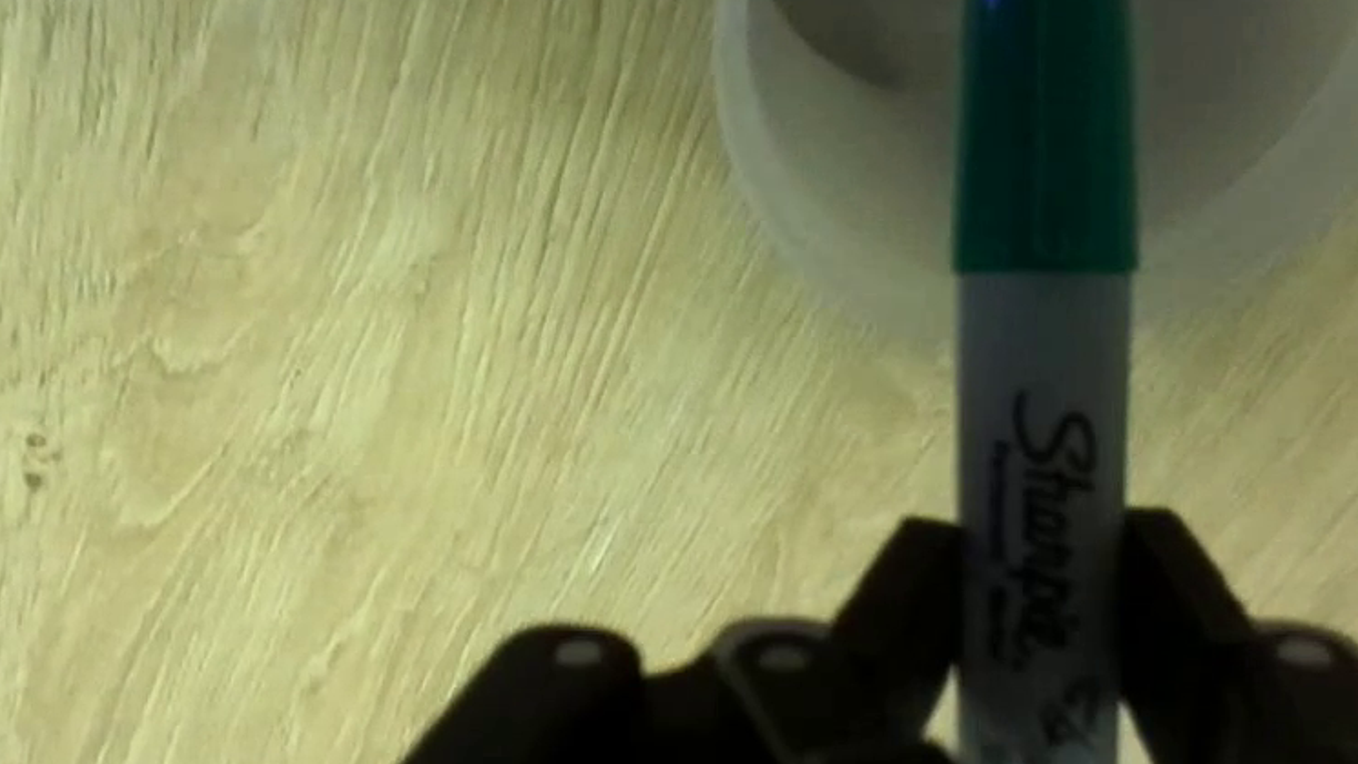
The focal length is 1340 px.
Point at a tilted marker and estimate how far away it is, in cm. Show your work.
Pixel: (1043, 360)
Endpoints: (957, 366), (1129, 366)
Apparent size = 1129 − 957 = 172 px
Actual size ≈ 1.9 cm
Depth = focal length × actual size / apparent size = 1340 × 1.9 / 172 = 14.8 cm
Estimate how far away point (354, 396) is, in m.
0.27
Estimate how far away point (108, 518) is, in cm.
27.9
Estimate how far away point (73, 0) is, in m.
0.21
